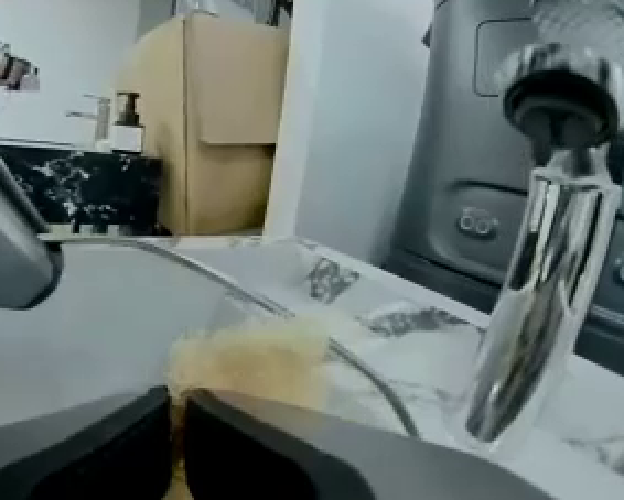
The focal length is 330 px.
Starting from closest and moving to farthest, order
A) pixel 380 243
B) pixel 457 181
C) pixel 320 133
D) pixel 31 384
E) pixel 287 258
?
pixel 31 384 < pixel 287 258 < pixel 457 181 < pixel 320 133 < pixel 380 243

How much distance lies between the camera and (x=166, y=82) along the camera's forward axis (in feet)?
2.030

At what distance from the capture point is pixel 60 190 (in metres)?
0.506

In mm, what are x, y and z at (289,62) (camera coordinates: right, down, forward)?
(-26, -407, 679)

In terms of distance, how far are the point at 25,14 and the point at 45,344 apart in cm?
361.8

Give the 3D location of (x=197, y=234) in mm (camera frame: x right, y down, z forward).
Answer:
(-254, -33, 720)

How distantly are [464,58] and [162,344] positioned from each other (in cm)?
62.0

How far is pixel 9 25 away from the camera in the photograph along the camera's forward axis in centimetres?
174.5

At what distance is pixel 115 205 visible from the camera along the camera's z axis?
605mm

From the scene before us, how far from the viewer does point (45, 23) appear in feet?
6.489

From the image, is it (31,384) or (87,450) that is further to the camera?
(31,384)

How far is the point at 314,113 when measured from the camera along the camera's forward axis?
0.649 metres

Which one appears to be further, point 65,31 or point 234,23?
point 65,31

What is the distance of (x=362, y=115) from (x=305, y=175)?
0.220m

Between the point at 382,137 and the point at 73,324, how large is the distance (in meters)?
0.808

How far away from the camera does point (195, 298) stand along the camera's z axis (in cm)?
25.2

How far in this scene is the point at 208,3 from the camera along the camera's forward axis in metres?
1.312
